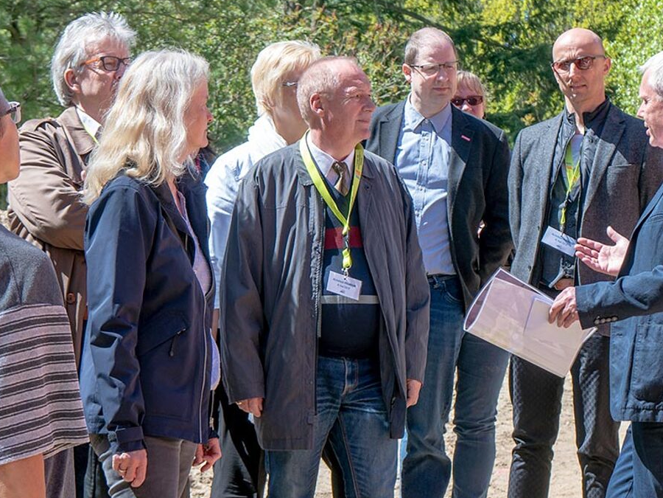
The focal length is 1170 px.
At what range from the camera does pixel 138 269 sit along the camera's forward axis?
343cm

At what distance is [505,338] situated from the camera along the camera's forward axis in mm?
4459

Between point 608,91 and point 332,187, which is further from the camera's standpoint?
point 608,91

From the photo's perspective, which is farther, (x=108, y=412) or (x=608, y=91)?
(x=608, y=91)

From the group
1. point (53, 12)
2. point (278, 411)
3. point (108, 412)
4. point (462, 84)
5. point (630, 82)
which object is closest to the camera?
point (108, 412)

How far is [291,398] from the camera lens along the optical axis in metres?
4.09

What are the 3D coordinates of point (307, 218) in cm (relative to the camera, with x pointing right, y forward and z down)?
(-9, 419, -11)

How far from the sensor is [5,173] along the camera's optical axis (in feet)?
7.86

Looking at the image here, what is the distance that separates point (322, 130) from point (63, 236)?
1013mm

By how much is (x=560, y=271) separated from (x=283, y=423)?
1.58 meters

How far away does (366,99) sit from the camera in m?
4.30

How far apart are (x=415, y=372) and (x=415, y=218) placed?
62cm

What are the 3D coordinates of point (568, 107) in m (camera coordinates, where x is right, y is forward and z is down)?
(1.05, 5.31, -0.63)

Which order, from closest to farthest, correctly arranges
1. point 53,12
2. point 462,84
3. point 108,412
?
point 108,412 < point 462,84 < point 53,12

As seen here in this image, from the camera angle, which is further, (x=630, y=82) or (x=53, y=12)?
(x=630, y=82)

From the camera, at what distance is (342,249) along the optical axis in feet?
13.8

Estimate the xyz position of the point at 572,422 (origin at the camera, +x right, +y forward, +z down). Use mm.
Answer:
(1944, 9620, 1406)

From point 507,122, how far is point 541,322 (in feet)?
57.1

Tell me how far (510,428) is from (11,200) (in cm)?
548

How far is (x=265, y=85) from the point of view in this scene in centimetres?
496

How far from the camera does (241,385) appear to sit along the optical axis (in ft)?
13.5

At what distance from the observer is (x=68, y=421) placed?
224cm

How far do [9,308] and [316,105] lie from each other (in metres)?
2.30
